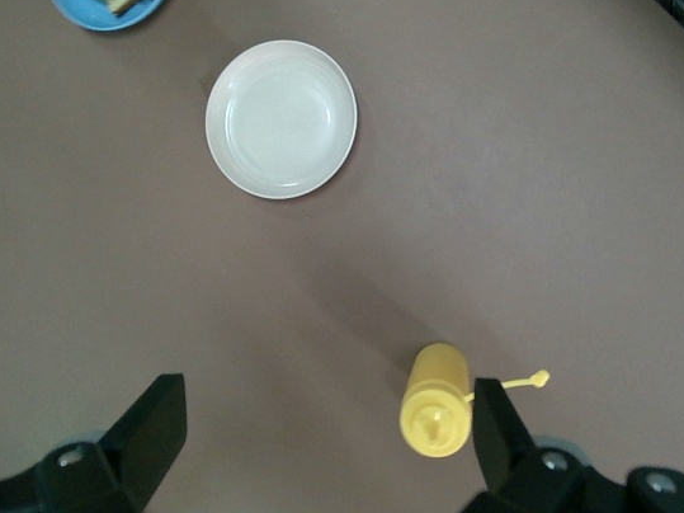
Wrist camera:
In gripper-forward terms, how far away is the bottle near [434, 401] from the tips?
Something like 26 centimetres.

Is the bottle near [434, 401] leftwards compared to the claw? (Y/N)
N.

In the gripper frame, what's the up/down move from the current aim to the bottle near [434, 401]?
Looks like 14 centimetres down.

